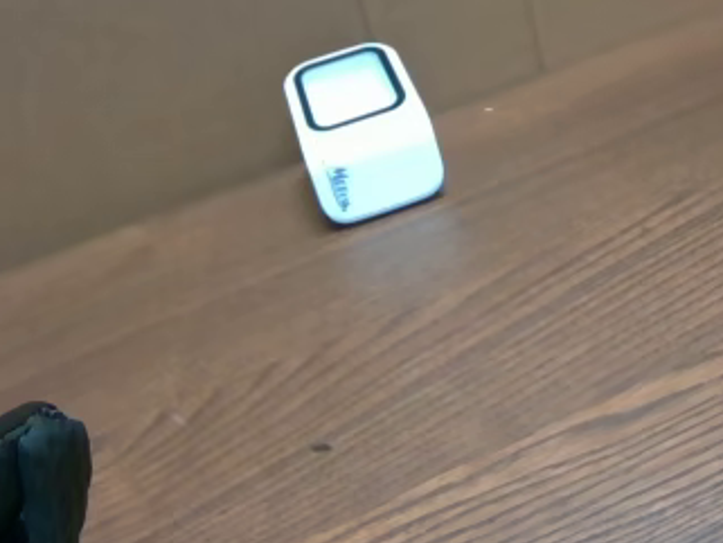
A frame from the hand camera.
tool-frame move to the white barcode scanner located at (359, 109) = 49 millimeters left, 104 millimeters down, 415 millimeters forward
